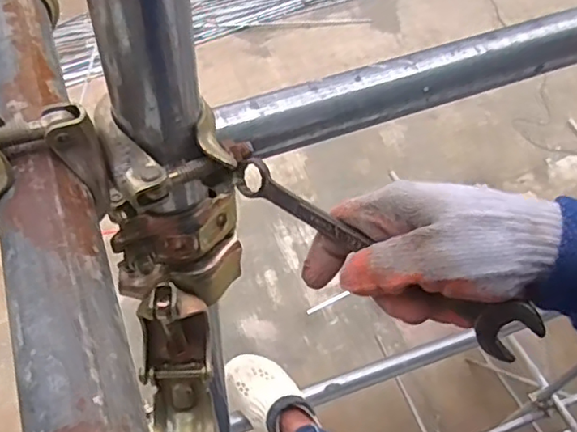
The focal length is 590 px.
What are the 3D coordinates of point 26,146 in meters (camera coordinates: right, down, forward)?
(-0.131, -0.035, 0.297)

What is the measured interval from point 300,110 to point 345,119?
0.118ft

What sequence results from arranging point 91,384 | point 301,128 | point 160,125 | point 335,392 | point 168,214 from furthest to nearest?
point 335,392
point 301,128
point 168,214
point 160,125
point 91,384

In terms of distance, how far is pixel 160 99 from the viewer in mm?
301

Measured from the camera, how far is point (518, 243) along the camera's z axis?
28.0cm

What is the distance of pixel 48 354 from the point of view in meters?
0.235

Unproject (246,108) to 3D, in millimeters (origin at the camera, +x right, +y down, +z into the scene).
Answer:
(-30, -78, 429)

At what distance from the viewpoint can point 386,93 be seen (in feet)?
1.464

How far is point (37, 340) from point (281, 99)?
25.8 centimetres

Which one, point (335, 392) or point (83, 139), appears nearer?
point (83, 139)

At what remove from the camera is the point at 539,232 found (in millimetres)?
281

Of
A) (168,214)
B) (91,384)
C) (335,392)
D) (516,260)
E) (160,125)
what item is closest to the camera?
(91,384)

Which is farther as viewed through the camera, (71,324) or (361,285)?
(361,285)

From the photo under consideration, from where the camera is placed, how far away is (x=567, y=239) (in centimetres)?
27.7

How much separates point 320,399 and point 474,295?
3.124ft

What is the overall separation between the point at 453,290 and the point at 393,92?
206mm

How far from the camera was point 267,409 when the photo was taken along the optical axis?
112.9 cm

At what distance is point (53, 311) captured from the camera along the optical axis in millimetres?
245

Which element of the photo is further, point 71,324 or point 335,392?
point 335,392

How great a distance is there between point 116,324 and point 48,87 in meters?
0.154

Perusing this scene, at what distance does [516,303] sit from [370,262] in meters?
0.073

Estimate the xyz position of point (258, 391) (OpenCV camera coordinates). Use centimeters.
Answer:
(-5.9, 34.0, 114.5)

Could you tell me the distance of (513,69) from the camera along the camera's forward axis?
47.4 cm
